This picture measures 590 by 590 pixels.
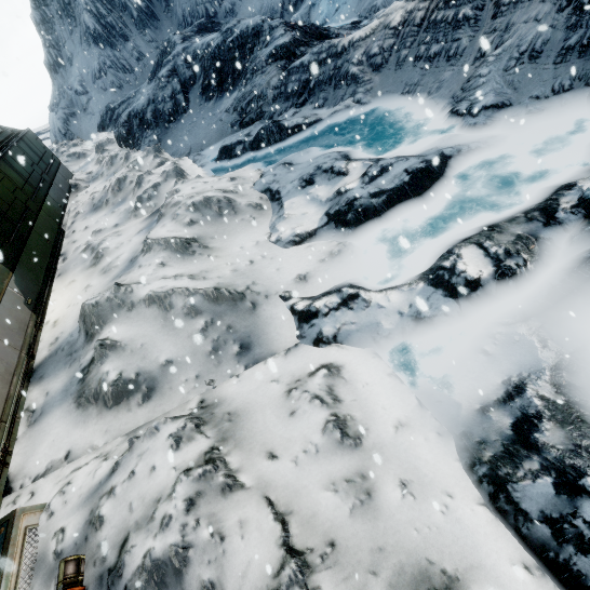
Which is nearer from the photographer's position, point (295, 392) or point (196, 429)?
point (196, 429)

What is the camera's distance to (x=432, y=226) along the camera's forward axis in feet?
21.7

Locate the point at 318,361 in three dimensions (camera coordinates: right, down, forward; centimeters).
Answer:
(34, 98, 508)

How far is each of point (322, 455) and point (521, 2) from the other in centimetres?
1094

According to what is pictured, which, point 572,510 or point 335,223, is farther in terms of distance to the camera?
point 335,223

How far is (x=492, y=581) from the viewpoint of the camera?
289 centimetres

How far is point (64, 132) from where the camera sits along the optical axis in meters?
27.5

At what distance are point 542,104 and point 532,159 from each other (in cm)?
151

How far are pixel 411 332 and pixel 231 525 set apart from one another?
338 centimetres

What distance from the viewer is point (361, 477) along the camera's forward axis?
361cm

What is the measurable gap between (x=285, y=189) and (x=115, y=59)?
28.2 metres

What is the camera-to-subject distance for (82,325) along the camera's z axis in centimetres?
678

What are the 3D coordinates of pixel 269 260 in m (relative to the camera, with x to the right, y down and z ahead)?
(-0.53, -0.70, 7.17)

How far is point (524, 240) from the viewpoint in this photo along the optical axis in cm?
512

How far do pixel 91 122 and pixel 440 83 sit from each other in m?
28.4

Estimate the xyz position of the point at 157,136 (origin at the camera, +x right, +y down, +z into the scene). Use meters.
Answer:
(-6.88, -7.87, 17.18)

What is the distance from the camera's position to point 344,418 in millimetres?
4132

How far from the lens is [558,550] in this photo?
2.85 meters

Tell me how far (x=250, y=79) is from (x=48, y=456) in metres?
15.1

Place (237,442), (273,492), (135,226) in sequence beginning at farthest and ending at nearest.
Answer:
(135,226) > (237,442) > (273,492)

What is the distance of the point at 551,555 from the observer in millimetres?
2884

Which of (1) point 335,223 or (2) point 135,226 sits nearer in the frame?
(1) point 335,223

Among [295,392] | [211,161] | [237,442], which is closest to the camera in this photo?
[237,442]
